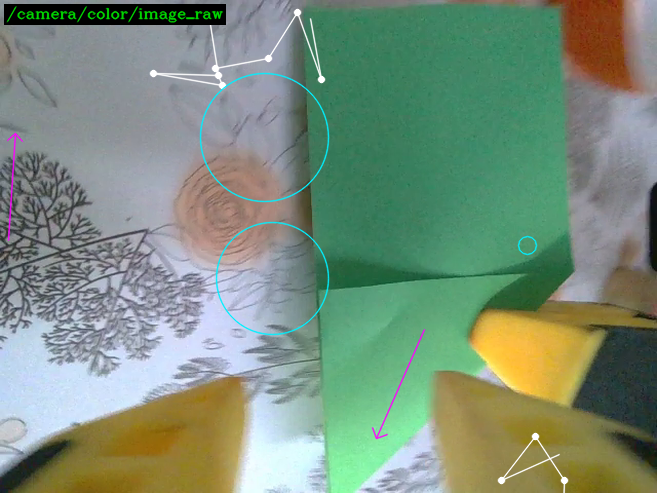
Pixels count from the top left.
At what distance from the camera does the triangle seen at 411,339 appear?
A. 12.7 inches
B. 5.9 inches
B

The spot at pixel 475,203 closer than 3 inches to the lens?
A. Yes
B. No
B

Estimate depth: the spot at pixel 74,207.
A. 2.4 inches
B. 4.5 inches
B

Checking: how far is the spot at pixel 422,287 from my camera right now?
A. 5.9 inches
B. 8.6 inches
A

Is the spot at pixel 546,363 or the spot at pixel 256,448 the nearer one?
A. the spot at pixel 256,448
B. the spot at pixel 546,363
B

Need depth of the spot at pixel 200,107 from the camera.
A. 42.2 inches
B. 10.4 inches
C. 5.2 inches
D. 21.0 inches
C

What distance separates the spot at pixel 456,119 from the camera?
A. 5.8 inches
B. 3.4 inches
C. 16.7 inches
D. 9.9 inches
A

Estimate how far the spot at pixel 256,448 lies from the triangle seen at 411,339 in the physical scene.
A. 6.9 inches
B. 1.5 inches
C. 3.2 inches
C

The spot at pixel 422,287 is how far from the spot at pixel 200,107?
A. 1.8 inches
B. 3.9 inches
B

